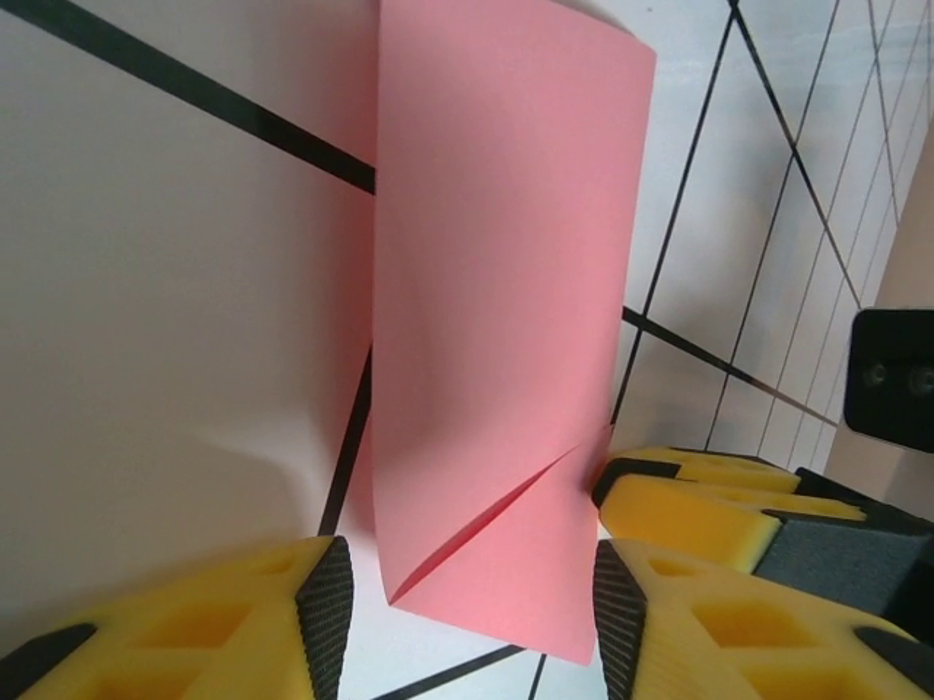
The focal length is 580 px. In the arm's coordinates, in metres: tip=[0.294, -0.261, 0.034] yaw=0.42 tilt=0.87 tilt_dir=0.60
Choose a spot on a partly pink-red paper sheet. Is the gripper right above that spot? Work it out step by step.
Partly pink-red paper sheet: at (514, 101)
Where the gripper would land: (377, 509)
Error right in the image ~ 0.038 m
Error up in the image ~ 0.073 m
Image right, in the arm's axes = (cos(yaw), sin(yaw)) = (cos(0.42), sin(0.42)) = (0.913, 0.408)
Image up, in the arm's axes = (-sin(yaw), cos(yaw)) = (-0.408, 0.913)
Move = error right * image right + error up * image up = 0.038 * (0.913, 0.408) + 0.073 * (-0.408, 0.913) = (0.005, 0.082) m
Target = tip + move = (0.294, -0.261) + (0.005, 0.082) = (0.299, -0.179) m
Distance to move = sqrt(0.005**2 + 0.082**2) = 0.082 m
Lined up (within 0.02 m)? 0.082 >= 0.02, so no
